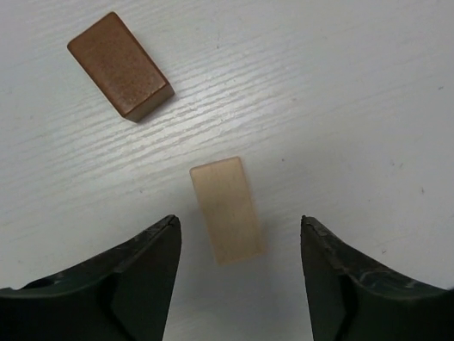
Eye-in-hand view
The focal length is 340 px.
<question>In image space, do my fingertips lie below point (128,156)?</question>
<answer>yes</answer>
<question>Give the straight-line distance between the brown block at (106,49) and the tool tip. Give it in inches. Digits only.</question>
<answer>4.2</answer>
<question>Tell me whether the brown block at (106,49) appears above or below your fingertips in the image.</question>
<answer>above</answer>
